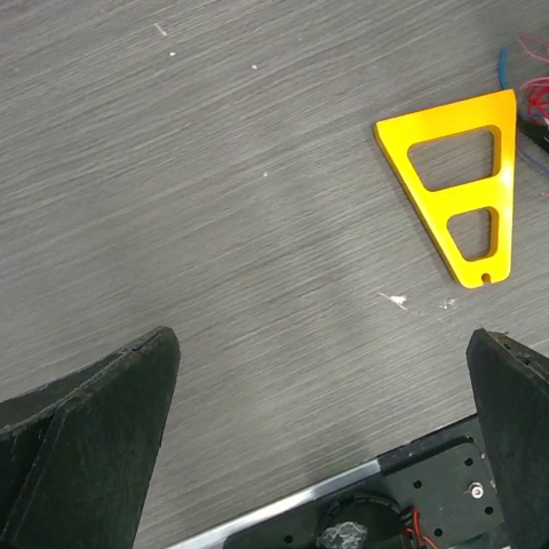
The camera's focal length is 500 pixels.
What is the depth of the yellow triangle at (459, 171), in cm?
33.9
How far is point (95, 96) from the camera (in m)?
0.333
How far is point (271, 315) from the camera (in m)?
0.350
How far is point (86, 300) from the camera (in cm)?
34.4
